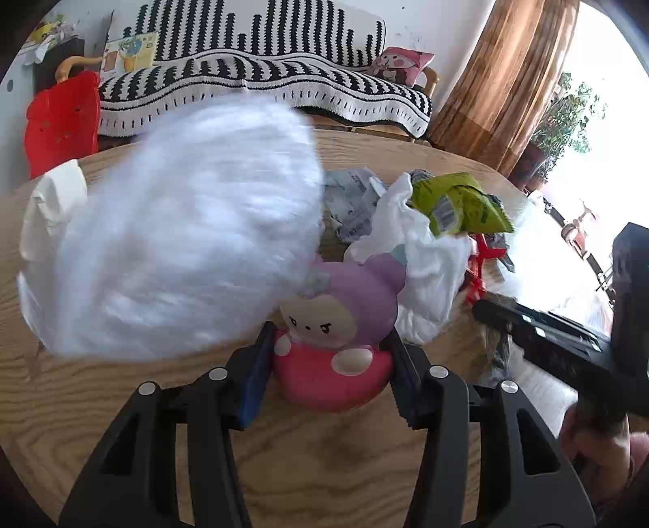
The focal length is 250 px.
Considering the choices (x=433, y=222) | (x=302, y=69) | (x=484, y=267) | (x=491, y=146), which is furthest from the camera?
(x=491, y=146)

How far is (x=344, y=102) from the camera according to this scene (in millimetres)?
809

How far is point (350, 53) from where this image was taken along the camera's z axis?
106.9cm

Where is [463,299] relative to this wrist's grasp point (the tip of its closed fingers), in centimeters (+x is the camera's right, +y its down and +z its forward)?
(12.0, -0.4, 6.2)

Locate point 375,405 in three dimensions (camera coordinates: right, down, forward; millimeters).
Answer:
(28, 80, 123)

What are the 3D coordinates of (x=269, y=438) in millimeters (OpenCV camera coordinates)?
(-28, 86, 100)

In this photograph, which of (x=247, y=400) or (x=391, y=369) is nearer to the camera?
(x=247, y=400)

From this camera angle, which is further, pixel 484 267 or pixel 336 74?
pixel 336 74

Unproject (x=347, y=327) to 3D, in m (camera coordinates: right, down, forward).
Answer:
(0.008, 0.022, 0.086)

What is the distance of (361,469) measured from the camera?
9.7cm

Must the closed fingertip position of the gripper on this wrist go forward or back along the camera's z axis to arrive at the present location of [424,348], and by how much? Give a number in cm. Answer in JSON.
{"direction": "forward", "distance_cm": 2.3}

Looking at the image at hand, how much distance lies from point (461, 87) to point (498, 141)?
61.0cm

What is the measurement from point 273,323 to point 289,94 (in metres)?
0.871

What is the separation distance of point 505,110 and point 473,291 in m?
2.269

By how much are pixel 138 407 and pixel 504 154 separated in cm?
234.3

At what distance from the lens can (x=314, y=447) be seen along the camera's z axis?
0.101 m

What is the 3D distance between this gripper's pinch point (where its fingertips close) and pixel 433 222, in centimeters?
11.3

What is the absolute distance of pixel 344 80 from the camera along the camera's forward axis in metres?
0.773

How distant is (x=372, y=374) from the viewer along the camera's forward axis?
0.085 meters

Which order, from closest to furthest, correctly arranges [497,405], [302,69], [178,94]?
1. [497,405]
2. [178,94]
3. [302,69]

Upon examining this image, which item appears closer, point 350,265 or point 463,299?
point 350,265

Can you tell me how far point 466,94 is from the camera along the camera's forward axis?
5.192ft

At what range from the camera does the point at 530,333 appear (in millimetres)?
117

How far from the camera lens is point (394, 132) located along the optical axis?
40.89 inches

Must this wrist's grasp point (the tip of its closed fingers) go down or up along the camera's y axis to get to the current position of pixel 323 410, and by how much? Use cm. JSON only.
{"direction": "down", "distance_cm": 2.2}

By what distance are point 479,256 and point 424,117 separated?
1142 mm

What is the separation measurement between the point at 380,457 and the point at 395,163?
0.352m
